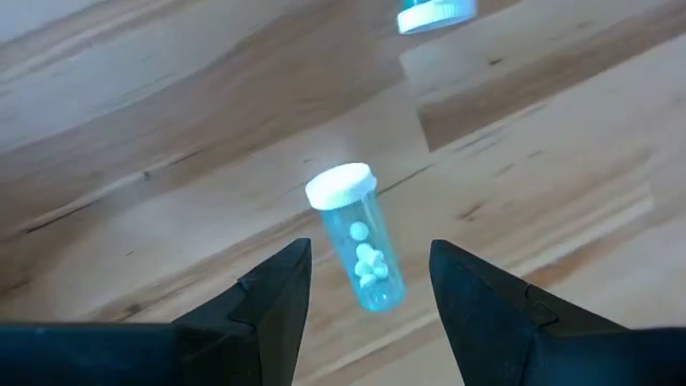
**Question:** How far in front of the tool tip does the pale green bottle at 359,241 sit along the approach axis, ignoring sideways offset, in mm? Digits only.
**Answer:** 41

